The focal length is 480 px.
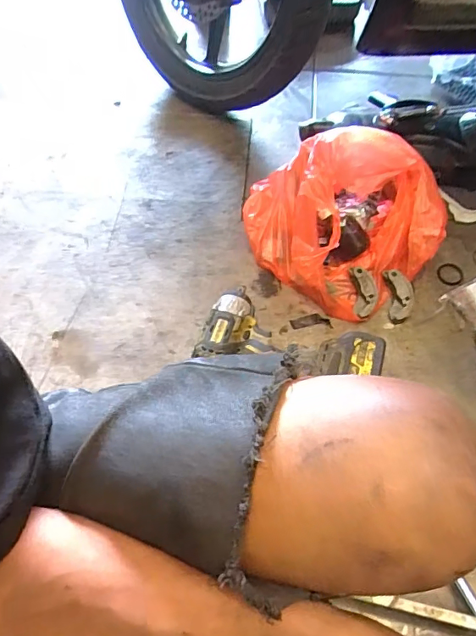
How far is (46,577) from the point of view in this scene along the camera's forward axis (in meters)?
0.253

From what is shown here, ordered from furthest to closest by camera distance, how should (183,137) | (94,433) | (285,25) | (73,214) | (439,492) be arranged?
(183,137), (73,214), (285,25), (94,433), (439,492)

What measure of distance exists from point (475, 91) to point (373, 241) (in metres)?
0.492

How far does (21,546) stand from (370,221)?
72.7 cm

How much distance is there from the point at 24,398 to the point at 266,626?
0.611ft

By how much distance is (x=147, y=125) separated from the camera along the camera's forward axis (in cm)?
100.6

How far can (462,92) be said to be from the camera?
3.399ft

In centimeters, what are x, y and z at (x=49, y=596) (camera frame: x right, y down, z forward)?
(-9.9, 14.6, 25.1)

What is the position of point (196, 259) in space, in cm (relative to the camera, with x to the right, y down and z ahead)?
(-7.1, -10.2, 83.2)

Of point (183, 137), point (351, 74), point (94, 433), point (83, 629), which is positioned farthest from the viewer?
point (351, 74)

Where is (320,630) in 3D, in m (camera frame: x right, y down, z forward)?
(0.043, 0.163, 0.249)

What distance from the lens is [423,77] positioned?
3.514ft

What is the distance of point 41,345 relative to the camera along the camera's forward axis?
0.752 m

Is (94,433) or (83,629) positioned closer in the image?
(83,629)

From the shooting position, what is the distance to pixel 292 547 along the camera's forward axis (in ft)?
0.786

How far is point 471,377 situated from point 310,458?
57.2 centimetres

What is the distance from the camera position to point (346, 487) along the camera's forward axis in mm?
231

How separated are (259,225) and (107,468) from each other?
607 millimetres

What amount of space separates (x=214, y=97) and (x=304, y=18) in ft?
0.812

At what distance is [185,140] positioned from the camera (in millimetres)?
978

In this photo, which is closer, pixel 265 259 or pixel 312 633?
pixel 312 633

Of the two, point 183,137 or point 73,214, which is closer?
point 73,214

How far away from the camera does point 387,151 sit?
816 millimetres
